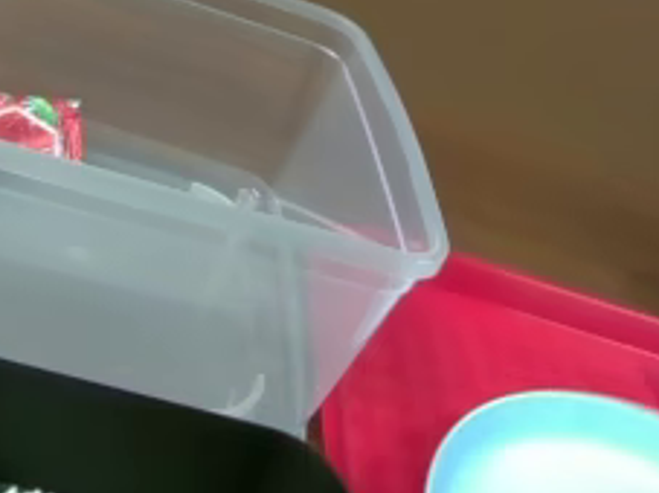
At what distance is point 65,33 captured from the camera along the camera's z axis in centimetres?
40.1

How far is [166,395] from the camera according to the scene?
0.308 meters

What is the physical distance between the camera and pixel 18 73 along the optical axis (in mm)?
410

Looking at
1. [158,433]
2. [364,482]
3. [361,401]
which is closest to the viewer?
[158,433]

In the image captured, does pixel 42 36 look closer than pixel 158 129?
Yes

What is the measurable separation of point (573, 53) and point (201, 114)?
1.042 feet

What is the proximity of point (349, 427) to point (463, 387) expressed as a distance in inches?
2.78

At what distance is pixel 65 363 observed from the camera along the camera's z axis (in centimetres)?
29.2

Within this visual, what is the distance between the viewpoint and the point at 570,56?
649mm

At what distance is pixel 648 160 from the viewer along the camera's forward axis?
2.324 feet

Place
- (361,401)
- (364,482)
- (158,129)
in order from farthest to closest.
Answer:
(158,129), (361,401), (364,482)

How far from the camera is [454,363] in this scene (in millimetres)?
429

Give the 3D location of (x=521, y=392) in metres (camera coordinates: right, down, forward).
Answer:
(0.083, 0.063, 0.436)

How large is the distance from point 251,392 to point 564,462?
6.05 inches

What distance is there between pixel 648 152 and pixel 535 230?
17.3 cm

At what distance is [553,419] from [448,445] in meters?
0.069

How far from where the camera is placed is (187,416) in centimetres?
28.1

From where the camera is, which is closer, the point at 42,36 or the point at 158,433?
the point at 158,433

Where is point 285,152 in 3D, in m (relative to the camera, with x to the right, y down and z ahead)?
(-0.021, -0.045, 0.447)

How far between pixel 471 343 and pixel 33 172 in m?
0.258

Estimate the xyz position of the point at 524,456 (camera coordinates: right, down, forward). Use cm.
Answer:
(7.6, 8.2, 39.4)

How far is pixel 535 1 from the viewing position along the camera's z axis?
24.48 inches
